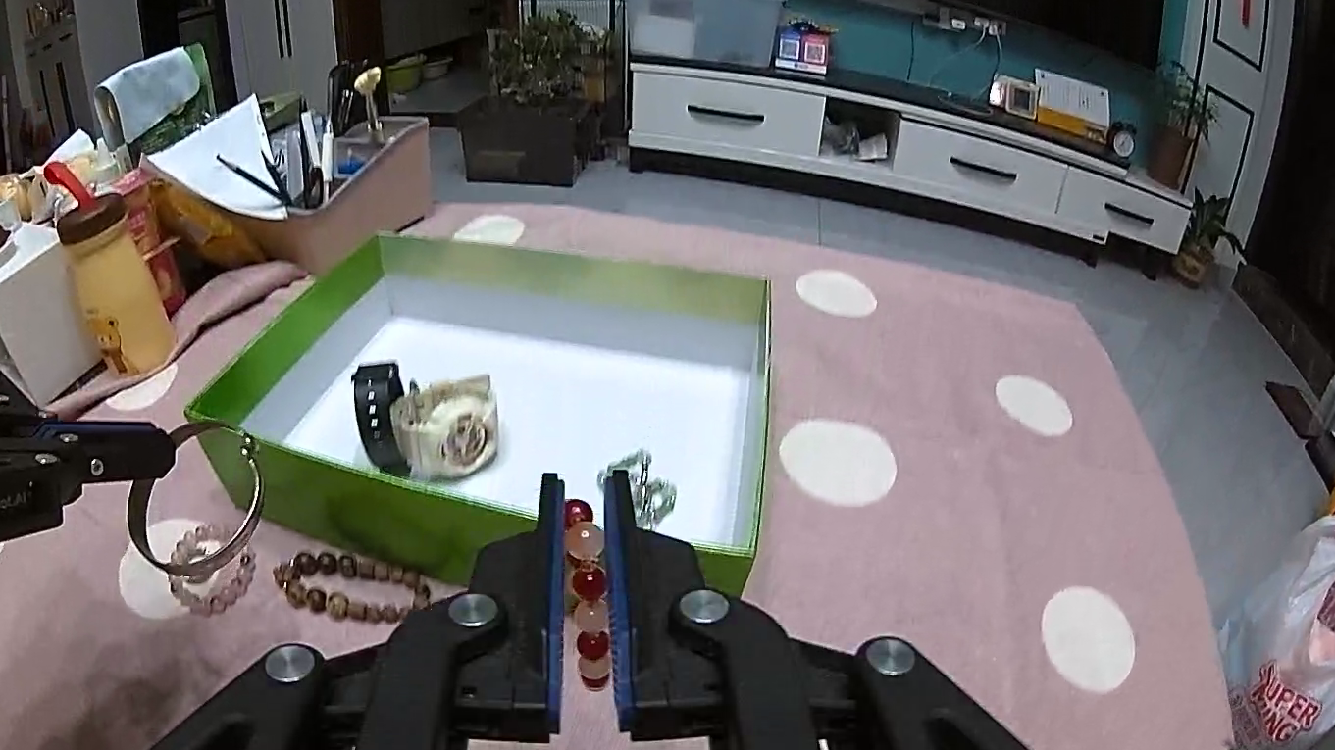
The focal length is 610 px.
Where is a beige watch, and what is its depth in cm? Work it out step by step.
Location: (446, 424)
Edges: (395, 435), (498, 423)
Size in pixels = sqrt((498 - 395)**2 + (435 - 423)**2) = 104 px
Real size ~ 5.6 cm
Distance = focal length * real size / size in pixels = 610 * 5.6 / 104 = 32.8 cm
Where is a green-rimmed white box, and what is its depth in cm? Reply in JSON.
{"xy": [604, 361], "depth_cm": 41.2}
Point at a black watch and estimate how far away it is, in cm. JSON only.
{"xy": [376, 383], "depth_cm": 29.1}
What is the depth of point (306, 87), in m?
2.552
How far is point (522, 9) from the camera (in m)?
2.030
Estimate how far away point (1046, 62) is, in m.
1.480
